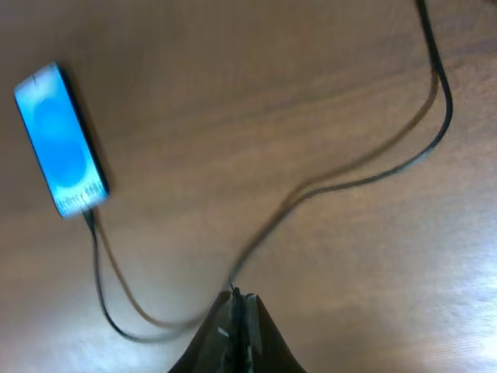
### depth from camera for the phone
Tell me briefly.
Approximately 381 mm.

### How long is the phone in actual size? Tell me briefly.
Best guess, 173 mm.

